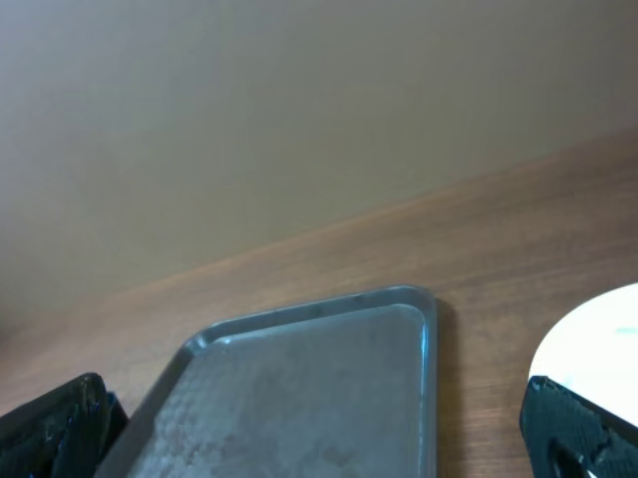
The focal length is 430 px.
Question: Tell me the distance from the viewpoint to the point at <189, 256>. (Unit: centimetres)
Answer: 72.9cm.

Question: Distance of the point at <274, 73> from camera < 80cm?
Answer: Yes.

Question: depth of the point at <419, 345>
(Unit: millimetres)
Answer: 357mm.

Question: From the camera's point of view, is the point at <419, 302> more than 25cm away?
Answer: Yes.

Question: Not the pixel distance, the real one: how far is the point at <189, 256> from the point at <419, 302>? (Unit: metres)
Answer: 0.456m.

